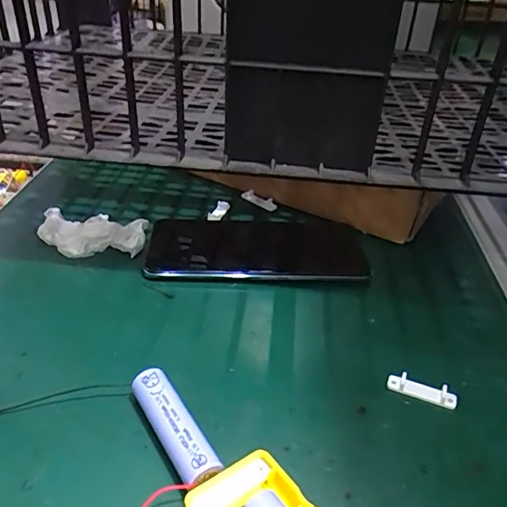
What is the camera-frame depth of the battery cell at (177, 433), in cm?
24.1
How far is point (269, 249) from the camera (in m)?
0.378
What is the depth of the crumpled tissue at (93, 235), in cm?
36.6
